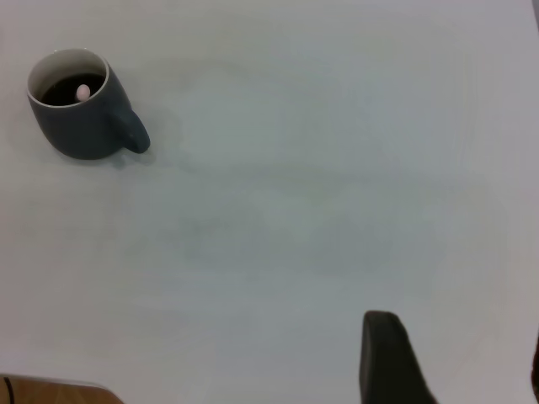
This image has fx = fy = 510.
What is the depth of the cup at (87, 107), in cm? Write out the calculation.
True size ≈ 9.8 cm
Opposite edges: (43, 132), (123, 88)
Size in pixels = √((123 - 43)² + (132 - 88)²) = 91 px
Depth = focal length × true size / size in pixels = 510 × 9.8 / 91 = 54.9 cm
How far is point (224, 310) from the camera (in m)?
0.500
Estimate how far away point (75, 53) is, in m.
0.552
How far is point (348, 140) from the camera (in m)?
0.602
